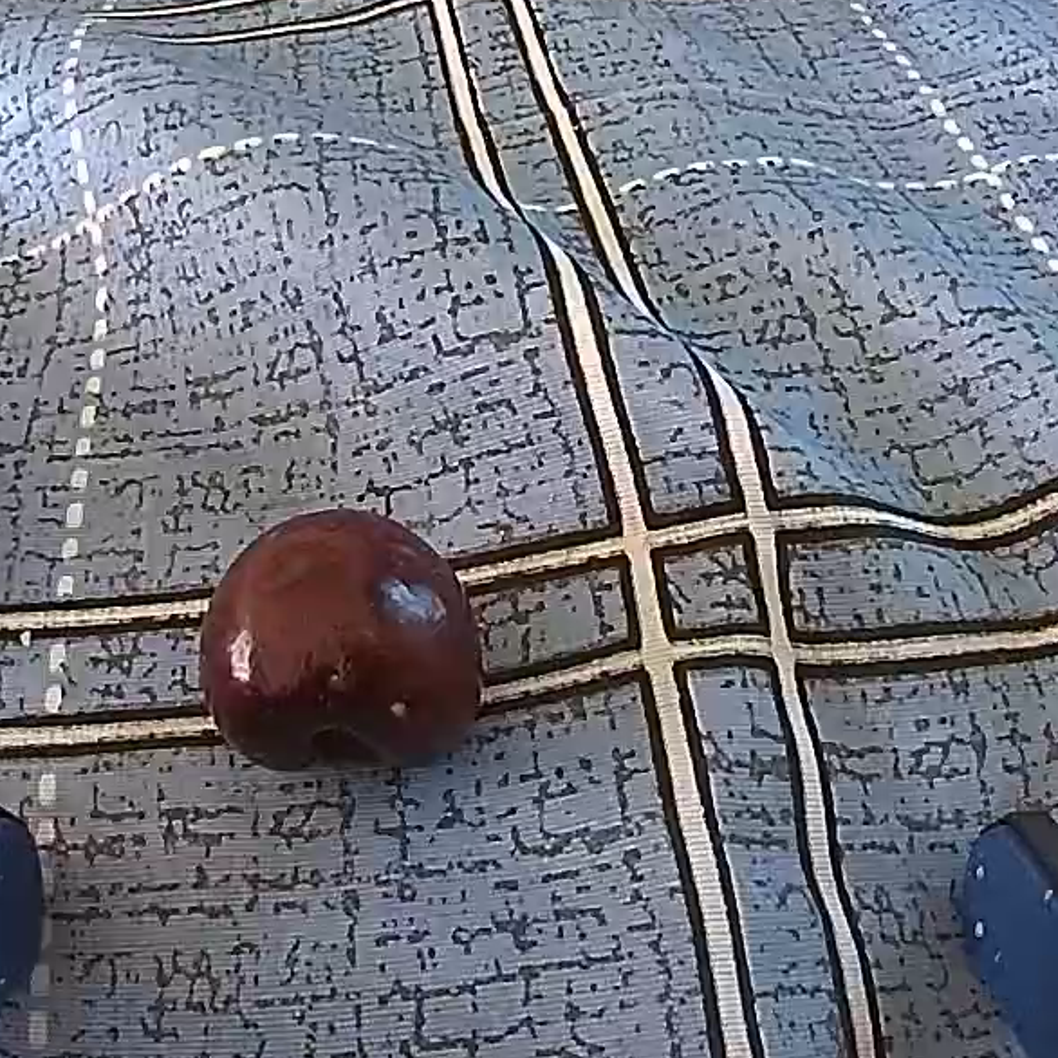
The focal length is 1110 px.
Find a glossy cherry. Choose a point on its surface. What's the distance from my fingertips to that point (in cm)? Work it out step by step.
Where the fingertips would meet: at (511, 802), depth ≈ 12.9 cm
Glossy cherry: at (342, 636), depth ≈ 10.6 cm
Forward = object depth − fingertip depth = 10.6 − 12.9 = -2.3 cm
Right of the fingertips ≈ -1.7 cm
Down from the fingertips ≈ -2.3 cm
Total distance = √(forward² + right² + down²) = √((-2.3)² + (-1.7)² + (-2.3)²) = 3.7 cm
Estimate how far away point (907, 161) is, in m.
0.174
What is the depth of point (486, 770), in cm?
11.4
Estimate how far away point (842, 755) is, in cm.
11.0
